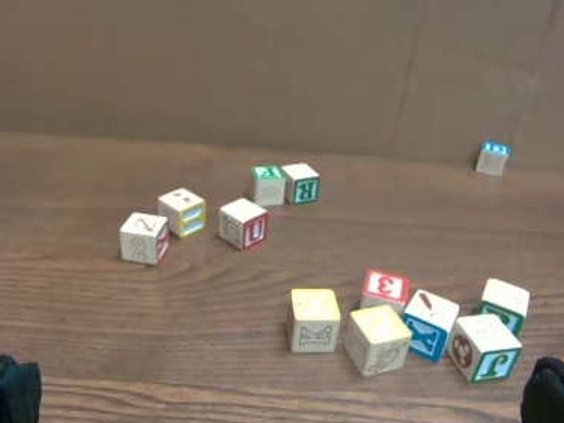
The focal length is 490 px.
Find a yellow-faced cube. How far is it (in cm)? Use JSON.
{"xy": [313, 315], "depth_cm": 31.6}
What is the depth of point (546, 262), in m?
0.441
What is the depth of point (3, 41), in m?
0.613
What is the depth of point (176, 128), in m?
0.641
